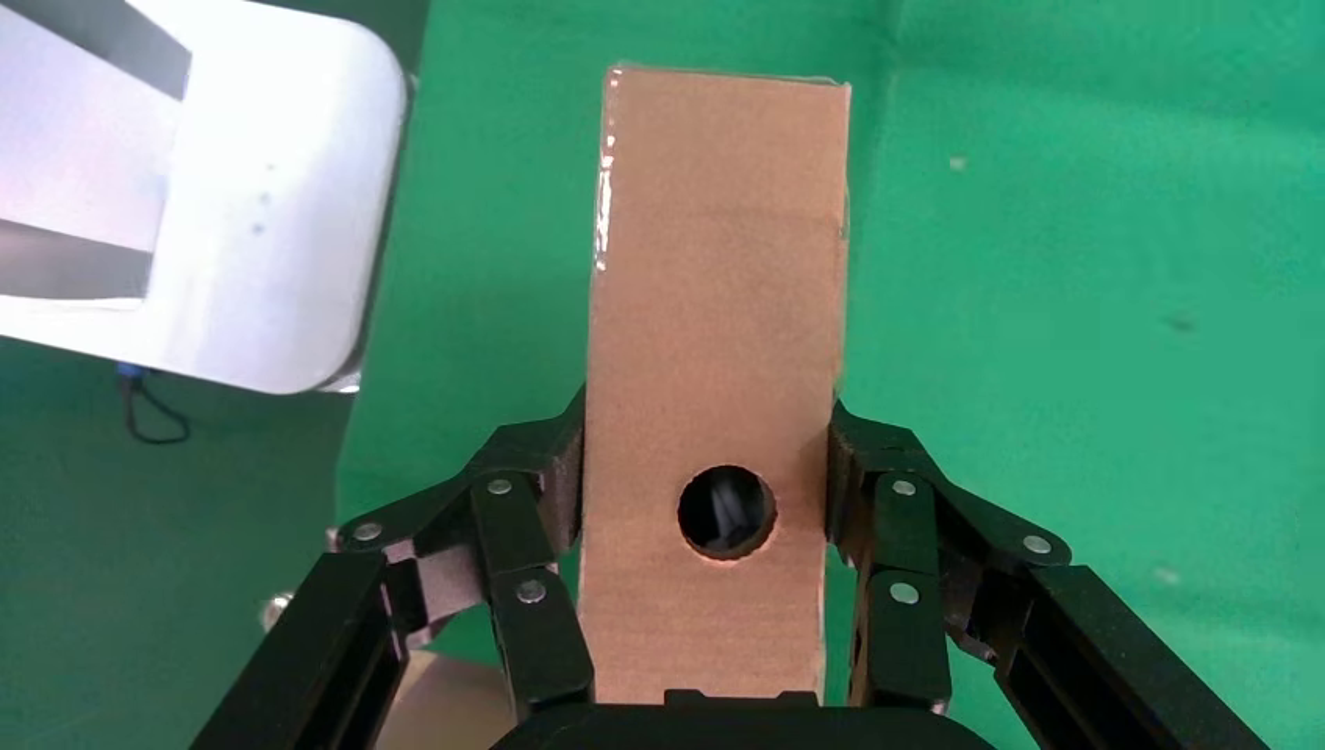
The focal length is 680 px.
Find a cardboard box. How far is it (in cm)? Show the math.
Position in the image: (719, 242)
Edges: (587, 383), (834, 395)
Size in pixels = sqrt((834 - 587)^2 + (395 - 383)^2) = 247 px
Actual size ≈ 5.2 cm
Distance from the camera = focal length * actual size / size in pixels = 680 * 5.2 / 247 = 14.3 cm
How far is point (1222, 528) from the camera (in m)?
0.347
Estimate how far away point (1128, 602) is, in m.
0.352
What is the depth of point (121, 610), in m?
0.423
